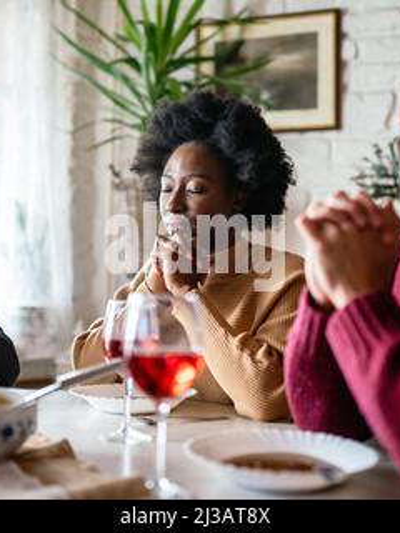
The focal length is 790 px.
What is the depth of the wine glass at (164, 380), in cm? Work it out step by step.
Opposite edges: (164, 294), (164, 497)
True size ≈ 23.6 cm
Size in pixels = 497 - 294 = 203 px
Distance = focal length · true size / size in pixels = 790 · 23.6 / 203 = 91.8 cm
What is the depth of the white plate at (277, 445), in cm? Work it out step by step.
Opposite edges: (186, 451), (378, 463)
True size ≈ 23.0 cm
Size in pixels = √((378 - 186)² + (463 - 451)²) = 192 px
Distance = focal length · true size / size in pixels = 790 · 23.0 / 192 = 94.6 cm
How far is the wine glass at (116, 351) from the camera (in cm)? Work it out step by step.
Opposite edges: (126, 302), (125, 443)
True size ≈ 20.0 cm
Size in pixels = √((126 - 125)² + (443 - 302)²) = 141 px
Distance = focal length · true size / size in pixels = 790 · 20.0 / 141 = 112.1 cm
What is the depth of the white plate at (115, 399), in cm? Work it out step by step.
Opposite edges: (69, 393), (195, 393)
True size ≈ 20.6 cm
Size in pixels = 195 - 69 = 126 px
Distance = focal length · true size / size in pixels = 790 · 20.6 / 126 = 129.2 cm
